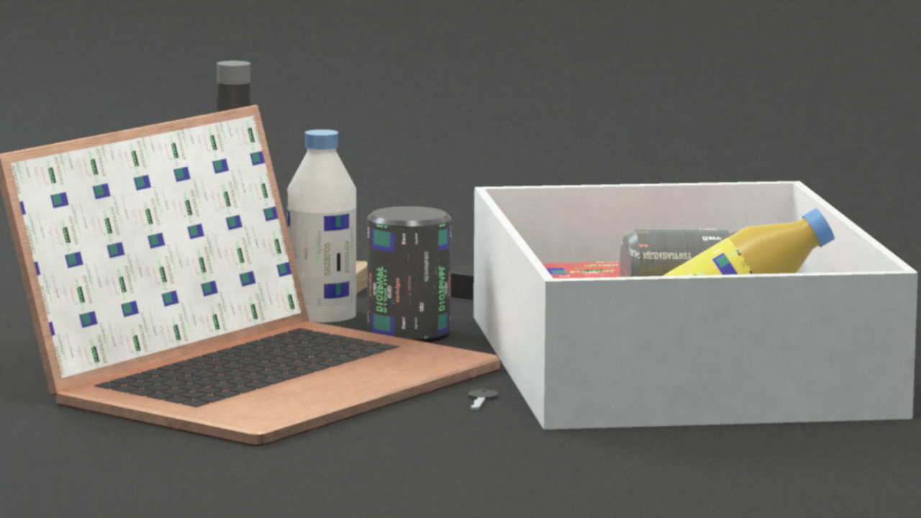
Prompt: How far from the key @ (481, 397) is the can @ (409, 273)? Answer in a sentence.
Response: Between the can @ (409, 273) and the key @ (481, 397), the distance is 0.21 meters.

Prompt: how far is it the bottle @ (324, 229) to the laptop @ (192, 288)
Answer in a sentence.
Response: Going straight from the bottle @ (324, 229) to the laptop @ (192, 288) covers 0.18 meters.

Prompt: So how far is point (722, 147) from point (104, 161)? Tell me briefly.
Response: The distance of point (722, 147) from point (104, 161) is about 1.28 meters.

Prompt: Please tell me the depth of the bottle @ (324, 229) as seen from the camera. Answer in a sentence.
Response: Along the camera's viewing axis, the bottle @ (324, 229) is 2.93 meters out.

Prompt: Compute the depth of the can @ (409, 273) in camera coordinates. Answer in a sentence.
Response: The photo places the can @ (409, 273) at a depth of 2.85 meters.

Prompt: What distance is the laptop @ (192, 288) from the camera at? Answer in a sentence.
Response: From where the picture was taken, the laptop @ (192, 288) is about 2.79 meters away.

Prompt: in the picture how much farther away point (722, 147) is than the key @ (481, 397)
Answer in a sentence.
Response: How much farther point (722, 147) is than the key @ (481, 397) from the camera: 1.19 meters.

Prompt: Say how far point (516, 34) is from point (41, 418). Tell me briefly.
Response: The distance of point (516, 34) from point (41, 418) is about 2.27 meters.

